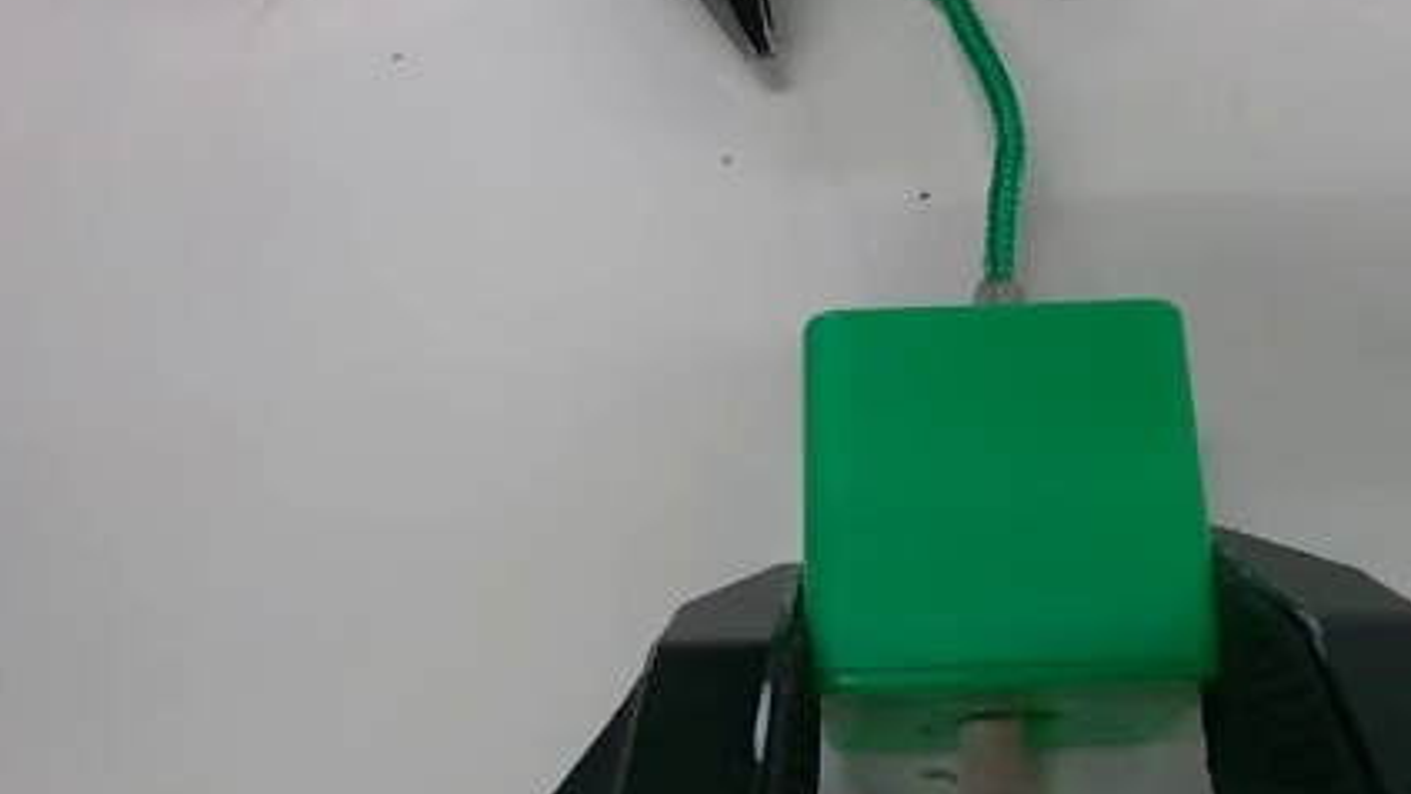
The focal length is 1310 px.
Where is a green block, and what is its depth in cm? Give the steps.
Pixel: (1005, 525)
Edges: (806, 532), (1206, 519)
Size in the image = sqrt((1206 - 806)^2 + (532 - 519)^2) = 400 px
True size ≈ 2.6 cm
Distance = focal length * true size / size in the image = 1310 * 2.6 / 400 = 8.5 cm
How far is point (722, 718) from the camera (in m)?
0.072
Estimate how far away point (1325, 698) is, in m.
0.070
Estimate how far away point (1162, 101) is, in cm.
12.6
